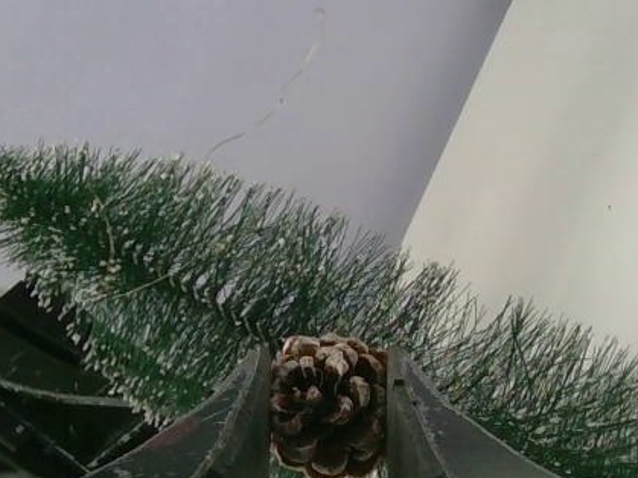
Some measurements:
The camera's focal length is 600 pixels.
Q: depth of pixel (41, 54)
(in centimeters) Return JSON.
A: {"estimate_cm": 62.9}
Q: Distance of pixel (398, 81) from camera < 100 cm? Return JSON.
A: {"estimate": true}
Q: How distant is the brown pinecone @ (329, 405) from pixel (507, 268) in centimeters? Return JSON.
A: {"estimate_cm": 42.3}
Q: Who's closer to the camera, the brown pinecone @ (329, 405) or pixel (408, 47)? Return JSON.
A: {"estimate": "brown pinecone @ (329, 405)"}
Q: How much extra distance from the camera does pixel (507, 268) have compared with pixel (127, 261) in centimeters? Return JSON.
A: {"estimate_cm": 33.3}
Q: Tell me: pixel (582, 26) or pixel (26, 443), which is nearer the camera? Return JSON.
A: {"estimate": "pixel (26, 443)"}
